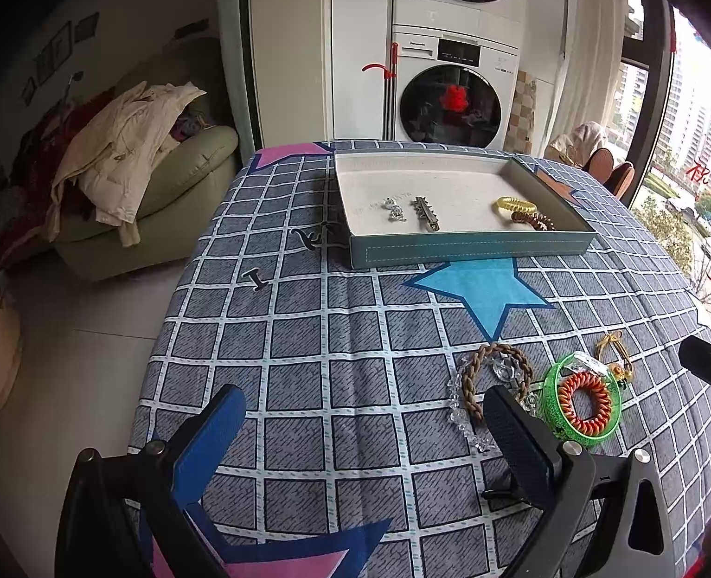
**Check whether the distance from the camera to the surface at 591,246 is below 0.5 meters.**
yes

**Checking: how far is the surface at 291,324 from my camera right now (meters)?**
around 0.211 meters

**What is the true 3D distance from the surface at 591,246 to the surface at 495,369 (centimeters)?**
around 26.8 centimeters

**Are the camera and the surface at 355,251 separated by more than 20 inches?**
no

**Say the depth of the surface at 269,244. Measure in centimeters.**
around 28.3 centimeters

